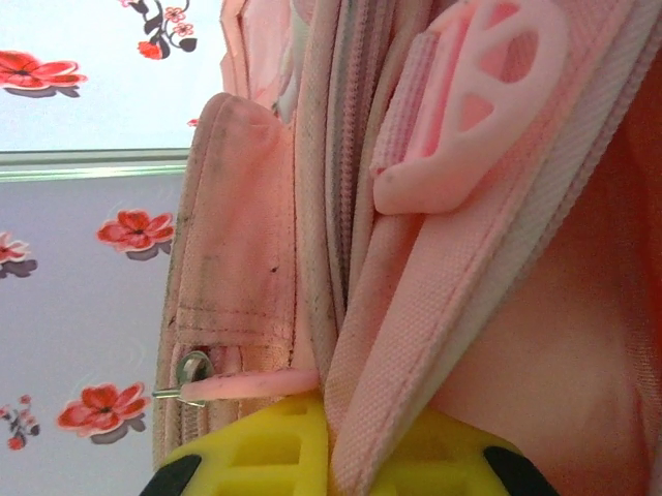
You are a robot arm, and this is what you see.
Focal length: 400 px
1. Is the spot at pixel (89,422) further back in the scene than the spot at pixel (487,264)?
Yes.
2. which is deeper the spot at pixel (477,96) or the spot at pixel (136,208)
The spot at pixel (136,208).
3. distance camera the spot at pixel (421,267)
7.2 cm.
4. Distance of the spot at pixel (502,156) from camera < 4 cm?
No.
5. How far back from the lens is the spot at pixel (405,392)?
6.3 cm.
